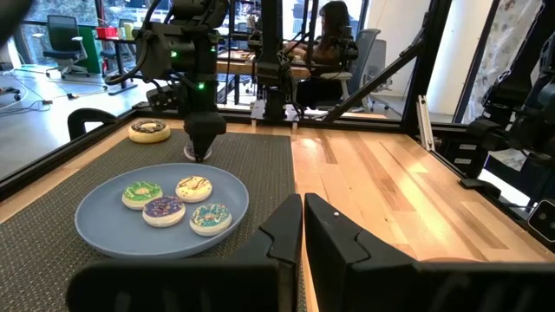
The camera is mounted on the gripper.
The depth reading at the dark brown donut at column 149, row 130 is 62.6 centimetres.
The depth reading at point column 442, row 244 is 37.5 centimetres.
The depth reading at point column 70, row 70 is 423.4 centimetres.
